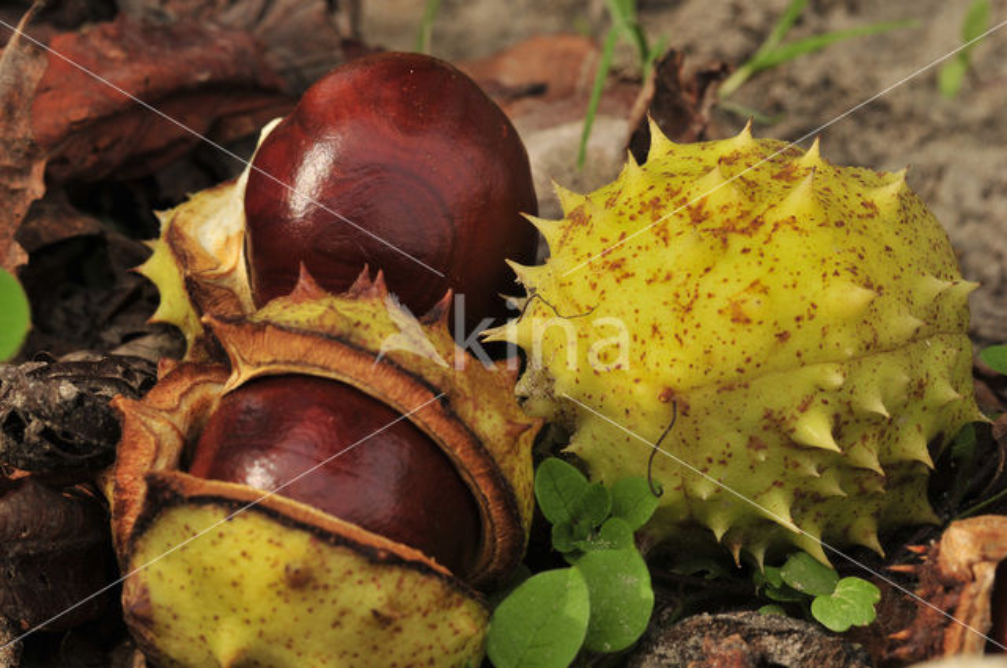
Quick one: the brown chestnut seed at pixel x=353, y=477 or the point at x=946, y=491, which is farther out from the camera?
the point at x=946, y=491
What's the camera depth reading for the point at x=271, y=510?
15.7 cm
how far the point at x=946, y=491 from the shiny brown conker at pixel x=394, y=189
8.0 cm
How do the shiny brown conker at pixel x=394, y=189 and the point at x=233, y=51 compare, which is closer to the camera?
the shiny brown conker at pixel x=394, y=189
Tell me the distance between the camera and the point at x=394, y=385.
16.9 cm
